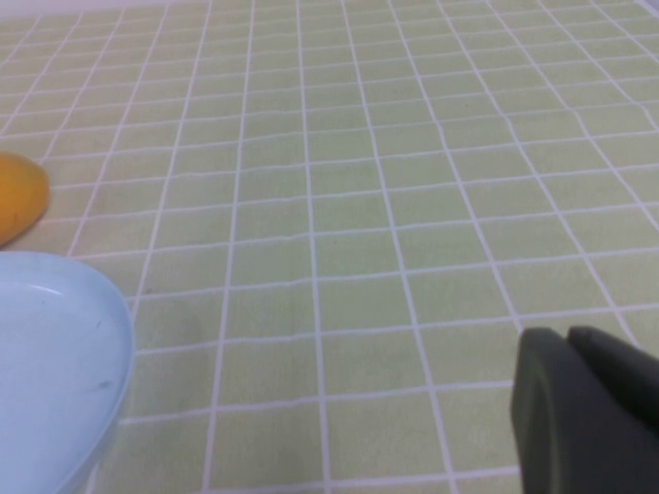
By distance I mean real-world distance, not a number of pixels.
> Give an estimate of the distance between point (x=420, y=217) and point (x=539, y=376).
Best guess: 30.1 centimetres.
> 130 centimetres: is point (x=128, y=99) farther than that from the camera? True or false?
false
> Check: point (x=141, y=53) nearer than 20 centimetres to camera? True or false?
false
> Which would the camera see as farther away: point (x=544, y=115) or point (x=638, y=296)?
That's point (x=544, y=115).
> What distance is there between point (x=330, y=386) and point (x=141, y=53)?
approx 45.0 centimetres
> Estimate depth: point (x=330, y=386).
Maybe 29.8 centimetres.
